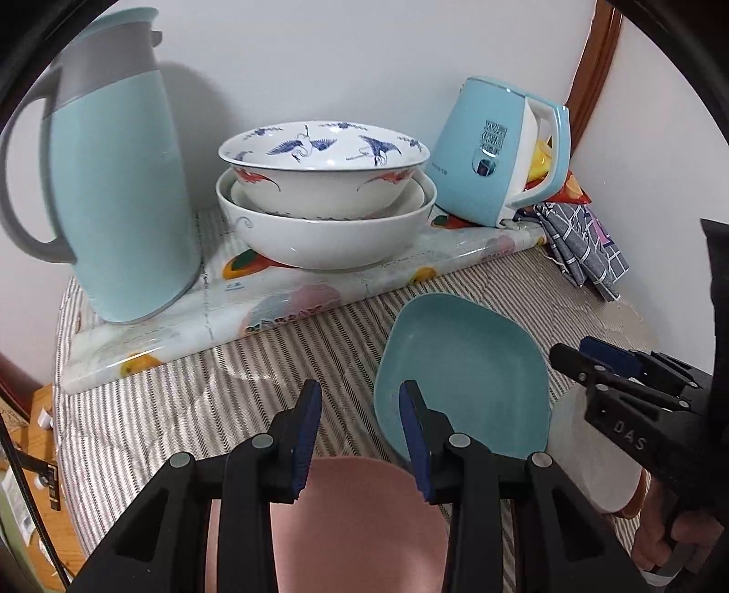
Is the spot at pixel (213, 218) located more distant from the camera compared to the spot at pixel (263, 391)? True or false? True.
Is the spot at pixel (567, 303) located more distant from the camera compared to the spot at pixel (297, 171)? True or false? True.
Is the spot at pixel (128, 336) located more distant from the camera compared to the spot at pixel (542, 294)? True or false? False.
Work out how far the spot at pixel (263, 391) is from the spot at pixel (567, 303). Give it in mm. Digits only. 381
